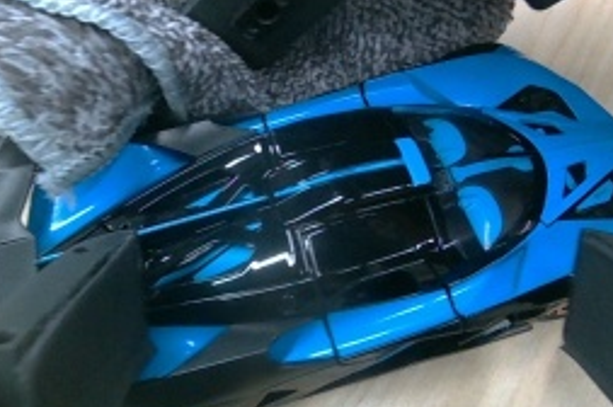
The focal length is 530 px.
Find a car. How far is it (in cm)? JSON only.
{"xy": [357, 221], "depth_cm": 10.0}
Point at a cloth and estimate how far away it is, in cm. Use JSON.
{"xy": [35, 25], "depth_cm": 10.1}
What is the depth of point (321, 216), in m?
0.10
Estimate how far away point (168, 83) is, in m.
0.11
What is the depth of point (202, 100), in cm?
11.7
